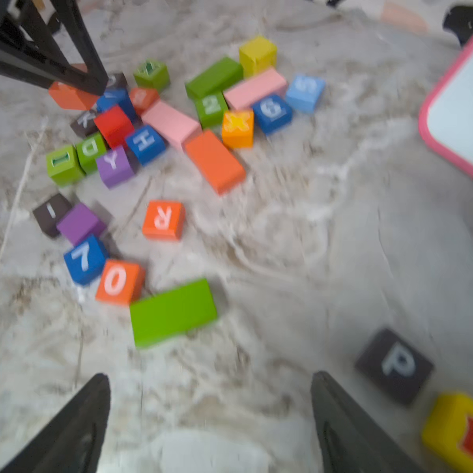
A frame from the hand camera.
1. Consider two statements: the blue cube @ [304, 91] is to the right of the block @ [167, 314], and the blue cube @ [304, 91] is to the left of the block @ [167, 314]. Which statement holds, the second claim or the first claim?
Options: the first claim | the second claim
the first claim
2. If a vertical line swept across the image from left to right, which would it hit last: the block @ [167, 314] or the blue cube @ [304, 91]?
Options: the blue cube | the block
the blue cube
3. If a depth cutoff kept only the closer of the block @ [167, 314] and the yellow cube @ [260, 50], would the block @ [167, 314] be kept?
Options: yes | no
yes
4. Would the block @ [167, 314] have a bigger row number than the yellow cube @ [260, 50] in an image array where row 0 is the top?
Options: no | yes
yes
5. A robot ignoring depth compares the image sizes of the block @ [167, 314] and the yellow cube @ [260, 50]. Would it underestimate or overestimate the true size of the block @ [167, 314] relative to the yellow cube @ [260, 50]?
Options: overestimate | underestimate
overestimate
